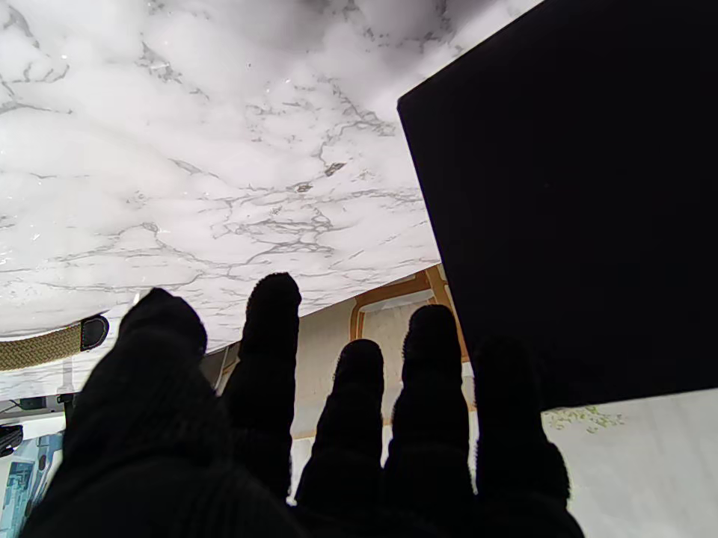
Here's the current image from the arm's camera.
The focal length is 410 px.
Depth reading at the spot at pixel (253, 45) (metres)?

0.146 metres

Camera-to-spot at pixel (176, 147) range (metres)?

0.187 metres

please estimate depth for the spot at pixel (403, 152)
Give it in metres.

0.241 metres

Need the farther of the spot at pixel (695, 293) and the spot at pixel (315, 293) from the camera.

the spot at pixel (315, 293)

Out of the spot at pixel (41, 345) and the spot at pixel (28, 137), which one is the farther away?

the spot at pixel (41, 345)

